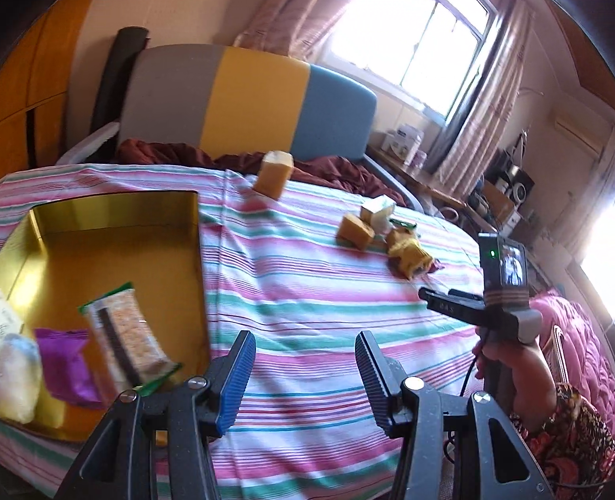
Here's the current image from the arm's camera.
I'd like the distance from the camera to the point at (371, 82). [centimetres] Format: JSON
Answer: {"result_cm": 120.7}
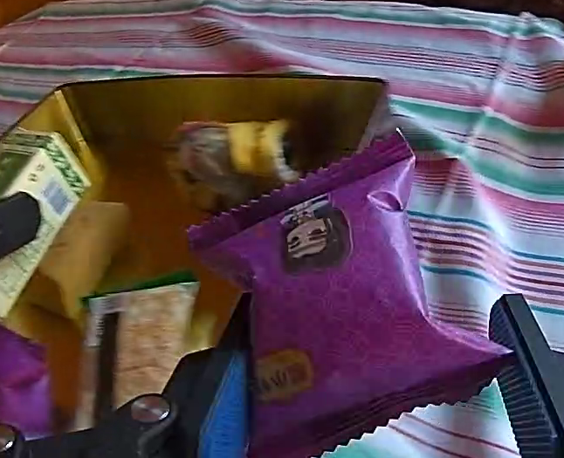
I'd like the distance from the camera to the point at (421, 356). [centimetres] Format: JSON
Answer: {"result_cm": 9.2}
